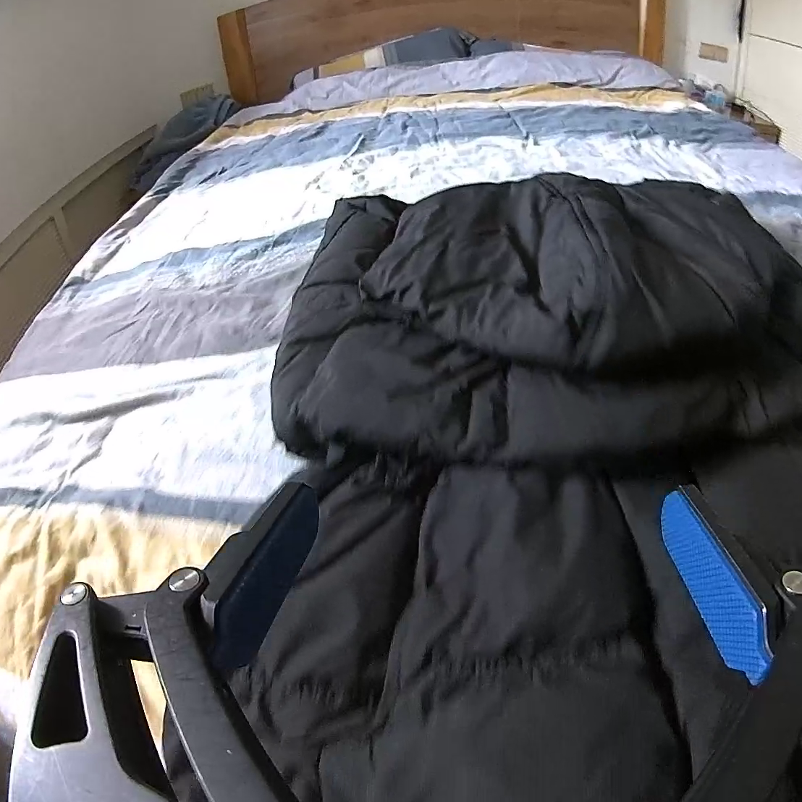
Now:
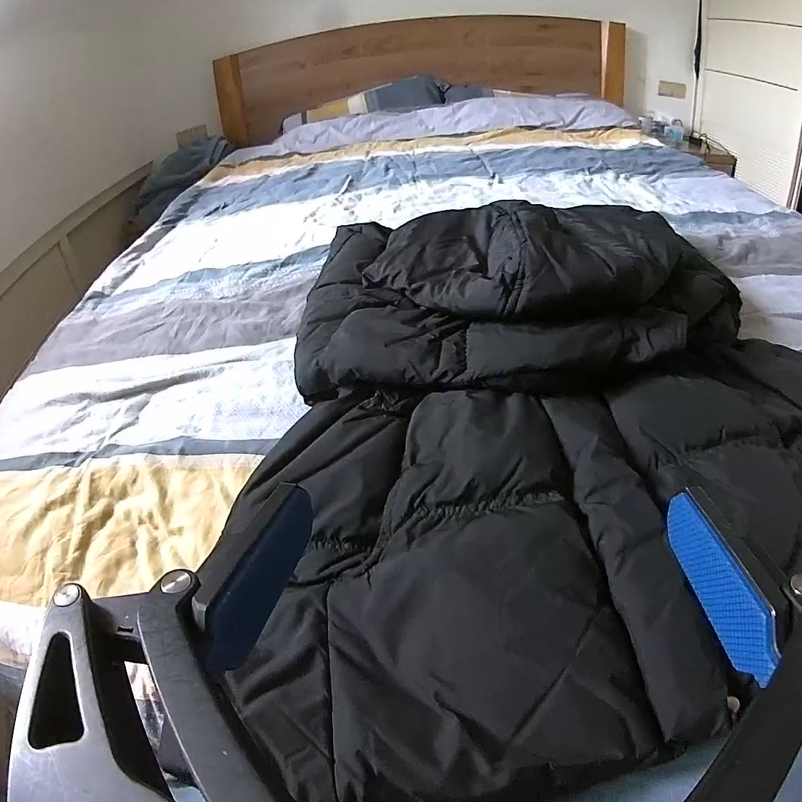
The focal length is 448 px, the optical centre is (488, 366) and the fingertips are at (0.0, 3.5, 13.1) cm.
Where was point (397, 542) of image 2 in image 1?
[409, 708]
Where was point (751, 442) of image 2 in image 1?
out of view
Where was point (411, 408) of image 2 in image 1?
[426, 488]
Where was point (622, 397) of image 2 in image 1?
[716, 476]
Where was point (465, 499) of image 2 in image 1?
[504, 654]
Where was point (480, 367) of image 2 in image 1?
[529, 441]
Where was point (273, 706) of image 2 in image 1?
out of view
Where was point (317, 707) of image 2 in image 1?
out of view
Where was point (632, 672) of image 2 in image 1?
out of view
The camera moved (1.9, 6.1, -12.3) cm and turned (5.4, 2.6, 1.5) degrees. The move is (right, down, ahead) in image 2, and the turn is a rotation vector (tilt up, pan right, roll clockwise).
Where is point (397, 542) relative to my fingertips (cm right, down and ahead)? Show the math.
Same point in image 1: (409, 708)
Lens distortion: too large to triangulate
Estimated depth ≈ 26.4 cm
Right of the camera ≈ -5.7 cm
Down from the camera ≈ 11.2 cm
Offset = (right, down, depth) − fingertips = (-5.7, 11.2, 26.4) − (0.0, 3.5, 13.1) = (-5.7, 7.7, 13.3) cm
Would the fingertips close on that exact spot? no
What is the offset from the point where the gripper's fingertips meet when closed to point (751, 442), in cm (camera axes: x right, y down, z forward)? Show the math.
Same point in image 1: out of view, so can't triangulate
Estimated depth ≈ 29.9 cm
Right of the camera ≈ 20.3 cm
Down from the camera ≈ 5.9 cm
Offset = (right, down, depth) − fingertips = (20.3, 5.9, 29.9) − (0.0, 3.5, 13.1) = (20.3, 2.4, 16.8) cm
Would the fingertips close on that exact spot? no
